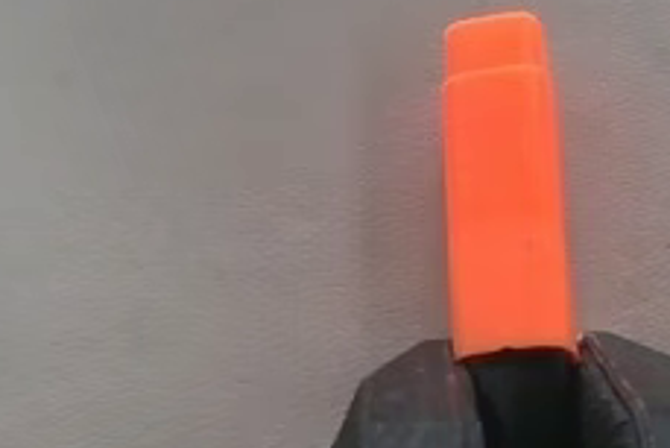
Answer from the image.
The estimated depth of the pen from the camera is 9.6cm.
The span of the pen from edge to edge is 1.0cm.
